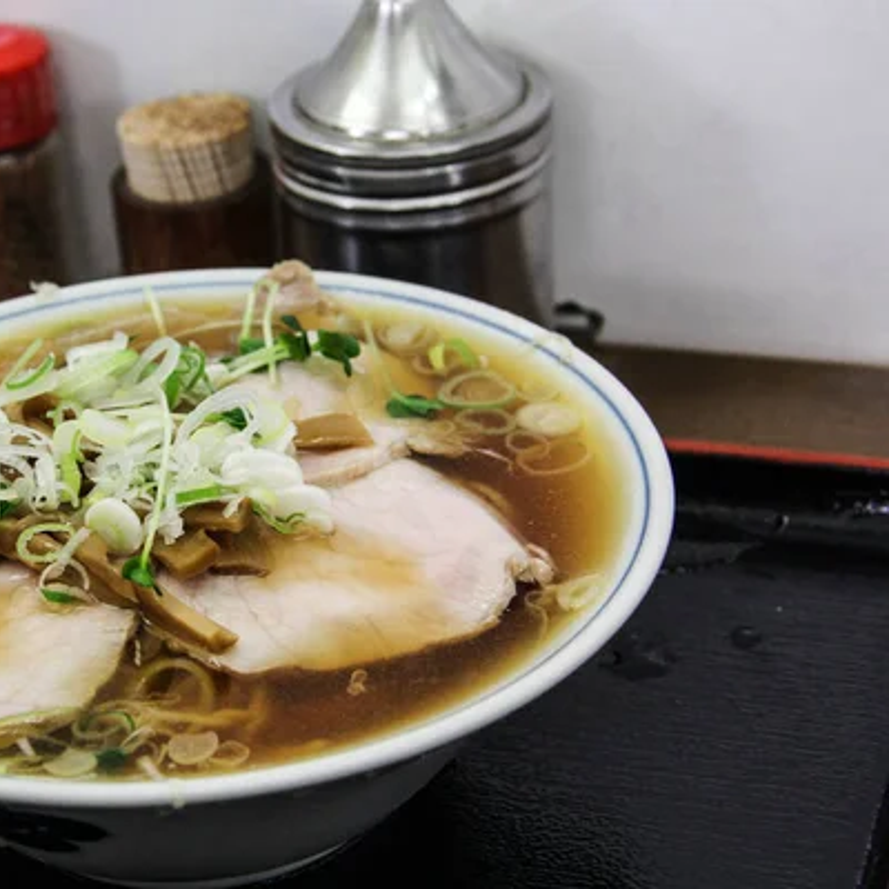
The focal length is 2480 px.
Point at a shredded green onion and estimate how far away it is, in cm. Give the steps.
Pixel: (156, 501)
Endpoints: (141, 585), (165, 394)
Size in the image = sqrt((165 - 141)**2 + (585 - 394)**2) = 193 px
Actual size ~ 4.0 cm
Distance from the camera = focal length * actual size / size in the image = 2480 * 4.0 / 193 = 51.4 cm
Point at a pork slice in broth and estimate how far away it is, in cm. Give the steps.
Pixel: (370, 581)
Endpoints: (201, 656), (507, 532)
Size in the image = sqrt((507 - 201)**2 + (656 - 532)**2) = 330 px
Actual size ~ 7.1 cm
Distance from the camera = focal length * actual size / size in the image = 2480 * 7.1 / 330 = 53.4 cm
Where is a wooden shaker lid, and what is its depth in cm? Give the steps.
Pixel: (187, 147)
Endpoints: (121, 156), (252, 138)
Size in the image = sqrt((252 - 121)**2 + (156 - 138)**2) = 132 px
Actual size ~ 3.7 cm
Distance from the camera = focal length * actual size / size in the image = 2480 * 3.7 / 132 = 69.5 cm
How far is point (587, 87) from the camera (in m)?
0.681
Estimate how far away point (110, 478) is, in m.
0.533
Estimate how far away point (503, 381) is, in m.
0.586
